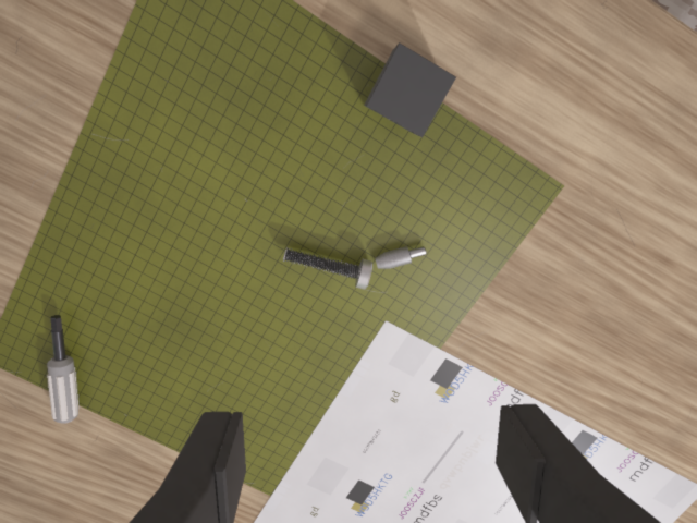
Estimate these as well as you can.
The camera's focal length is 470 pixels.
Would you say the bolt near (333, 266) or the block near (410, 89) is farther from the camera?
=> The bolt, by depth.
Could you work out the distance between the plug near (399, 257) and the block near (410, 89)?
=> Estimated: 10.3 centimeters.
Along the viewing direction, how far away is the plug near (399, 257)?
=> It's about 30.1 centimeters away.
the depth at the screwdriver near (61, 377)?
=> I'd estimate 32.2 centimeters.
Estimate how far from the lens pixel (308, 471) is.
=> Around 36.7 centimeters.
